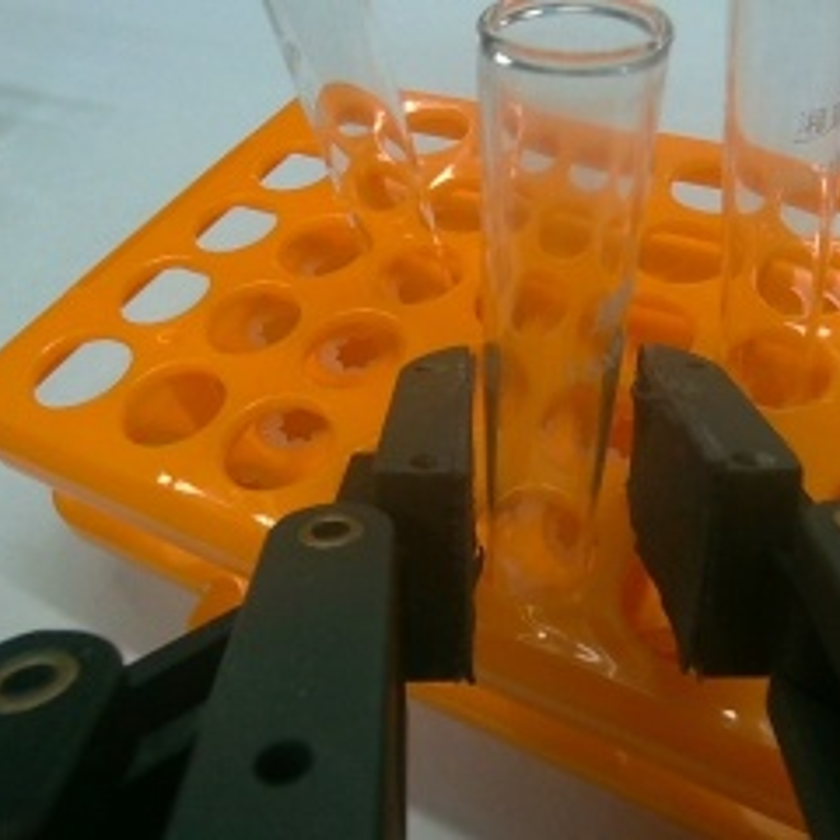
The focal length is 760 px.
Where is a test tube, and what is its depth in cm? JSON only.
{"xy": [792, 40], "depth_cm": 8.2}
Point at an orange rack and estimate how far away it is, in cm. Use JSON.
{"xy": [183, 397], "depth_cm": 13.3}
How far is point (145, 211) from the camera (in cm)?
25.3
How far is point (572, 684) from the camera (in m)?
0.097
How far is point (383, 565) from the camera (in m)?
0.068
